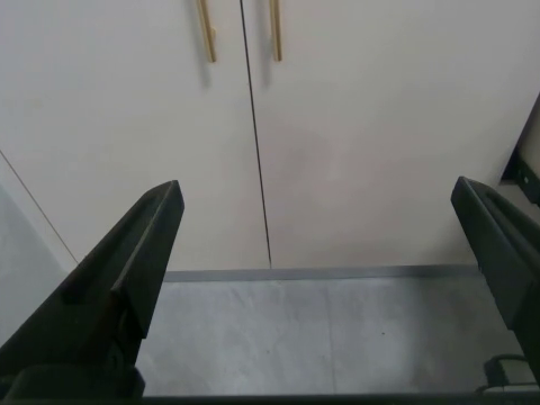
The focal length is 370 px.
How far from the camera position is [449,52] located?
0.459 meters

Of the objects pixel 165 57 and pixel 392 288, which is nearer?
pixel 165 57

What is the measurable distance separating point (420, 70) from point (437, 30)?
52mm

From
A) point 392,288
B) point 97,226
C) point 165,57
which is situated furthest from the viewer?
point 392,288

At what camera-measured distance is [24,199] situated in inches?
25.67

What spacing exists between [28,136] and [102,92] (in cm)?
15.1

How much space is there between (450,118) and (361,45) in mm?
183

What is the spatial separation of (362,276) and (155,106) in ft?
2.034

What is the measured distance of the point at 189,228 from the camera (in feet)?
2.306

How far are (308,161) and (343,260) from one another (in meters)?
0.278

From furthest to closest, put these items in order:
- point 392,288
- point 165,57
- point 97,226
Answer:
point 392,288 → point 97,226 → point 165,57

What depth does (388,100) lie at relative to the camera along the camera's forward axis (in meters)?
0.511

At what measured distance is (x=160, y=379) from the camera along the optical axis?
0.744 metres

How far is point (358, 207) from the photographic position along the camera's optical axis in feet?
2.157

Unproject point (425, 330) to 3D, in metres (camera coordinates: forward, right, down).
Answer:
(0.770, 0.344, 0.283)

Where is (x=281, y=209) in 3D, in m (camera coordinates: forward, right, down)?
(0.666, 0.023, 0.014)

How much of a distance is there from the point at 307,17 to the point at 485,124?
0.317 m

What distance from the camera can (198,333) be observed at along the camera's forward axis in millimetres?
817

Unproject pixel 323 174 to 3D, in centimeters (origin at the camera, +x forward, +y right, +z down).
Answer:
(60.7, 9.1, -4.6)

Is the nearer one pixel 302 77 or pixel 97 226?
pixel 302 77

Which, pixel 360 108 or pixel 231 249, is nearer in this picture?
pixel 360 108

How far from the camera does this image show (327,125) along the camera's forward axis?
0.541 metres

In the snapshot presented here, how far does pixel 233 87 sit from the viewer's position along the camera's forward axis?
504 millimetres
